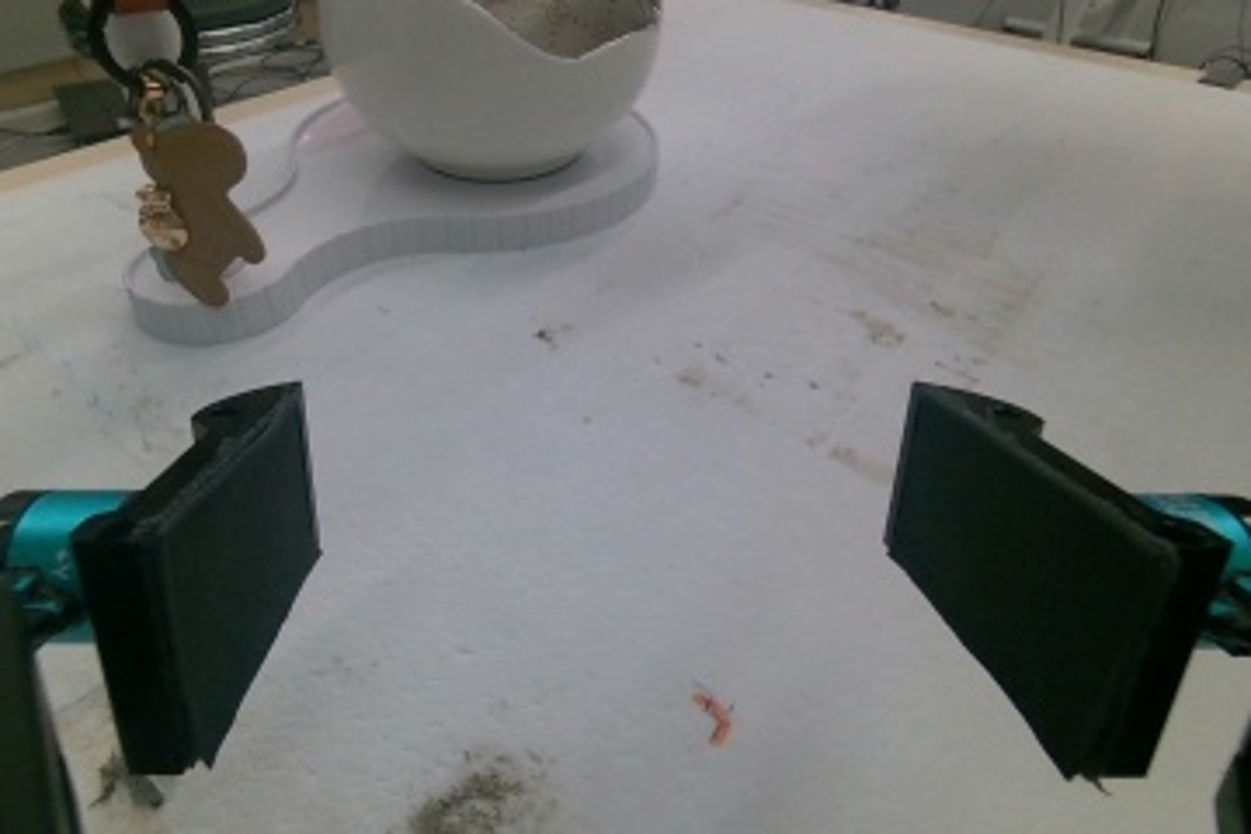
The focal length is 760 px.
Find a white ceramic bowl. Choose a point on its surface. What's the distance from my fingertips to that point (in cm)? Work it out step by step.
Where the fingertips would meet: at (603, 460), depth ≈ 11.2 cm
White ceramic bowl: at (491, 95), depth ≈ 26.6 cm
Forward = object depth - fingertip depth = 26.6 - 11.2 = 15.4 cm
Right of the fingertips ≈ -2.5 cm
Down from the fingertips ≈ -12.0 cm
Total distance = √(forward² + right² + down²) = √(15.4² + (-2.5)² + (-12.0)²) = 19.7 cm
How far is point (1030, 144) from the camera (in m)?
0.40
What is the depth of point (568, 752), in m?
0.15
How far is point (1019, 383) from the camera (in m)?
0.24
